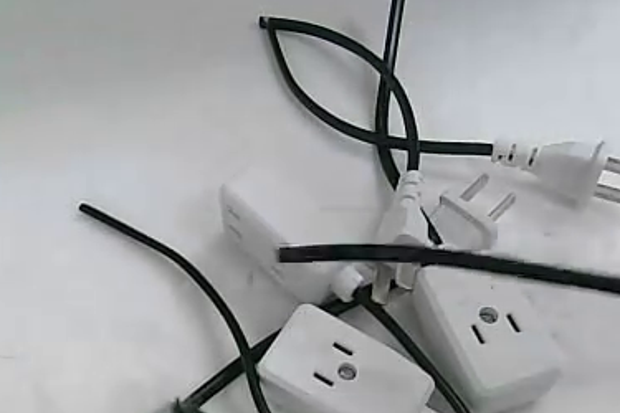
1. Report the longest visible dimension of the white socket block at pixel (488, 339). Measure in mm.
I'd say 44 millimeters.
2. Let's figure out how wide the white socket block at pixel (488, 339) is. Measure in mm.
Approximately 30 millimeters.
3. How far away from the viewer does the white socket block at pixel (488, 339) sit? Measure in mm.
Roughly 208 millimeters.
